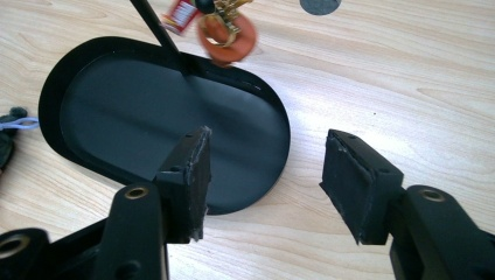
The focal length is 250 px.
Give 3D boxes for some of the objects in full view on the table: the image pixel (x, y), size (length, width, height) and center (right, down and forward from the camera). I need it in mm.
1. black oval tray: [114, 107]; [292, 158, 24]; [-100, -24, 286] mm

